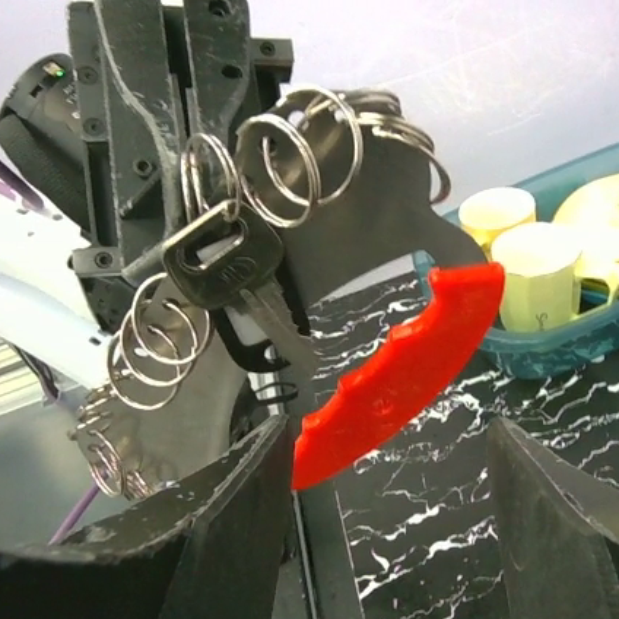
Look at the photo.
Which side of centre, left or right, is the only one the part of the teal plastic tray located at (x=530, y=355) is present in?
Right
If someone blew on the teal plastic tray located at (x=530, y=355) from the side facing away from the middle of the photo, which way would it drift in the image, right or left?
Left
